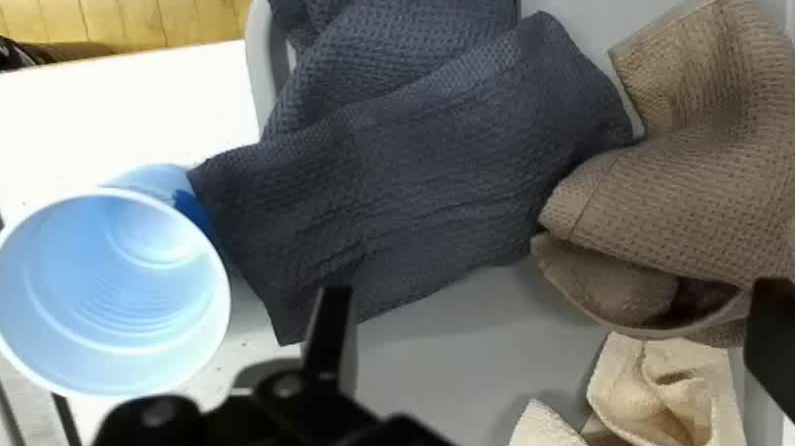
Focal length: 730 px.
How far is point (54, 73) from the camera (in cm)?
36.9
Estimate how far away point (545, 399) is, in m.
0.471
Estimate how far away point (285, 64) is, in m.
0.378
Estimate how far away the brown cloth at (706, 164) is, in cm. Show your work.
Physical size ≈ 17.8 cm
Opposite edges: (632, 337), (769, 19)
Apparent size = √((769 − 632)² + (337 − 19)²) = 346 px
Distance from the camera = focal length × physical size ÷ apparent size = 730 × 17.8 ÷ 346 = 37.6 cm
